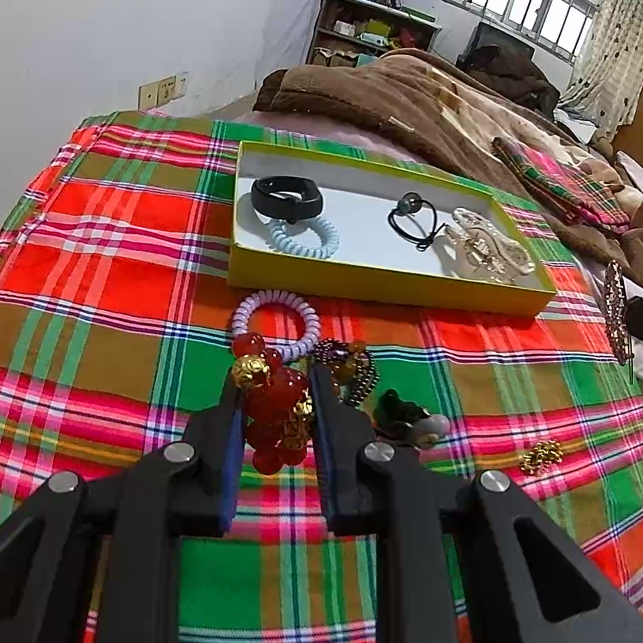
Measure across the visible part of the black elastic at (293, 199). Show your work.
Real size ≈ 5.4 cm
Edge pixels: (251, 199), (323, 199)
Size in pixels = 323 - 251 = 72 px
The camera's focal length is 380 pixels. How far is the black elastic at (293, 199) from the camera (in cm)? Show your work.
Depth = focal length · real size / size in pixels = 380 · 5.4 / 72 = 28.5 cm
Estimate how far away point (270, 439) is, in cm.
10.9
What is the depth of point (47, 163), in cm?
82.0
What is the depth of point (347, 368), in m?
0.206
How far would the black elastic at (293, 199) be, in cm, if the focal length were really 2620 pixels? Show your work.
Depth = focal length · real size / size in pixels = 2620 · 5.4 / 72 = 196.5 cm
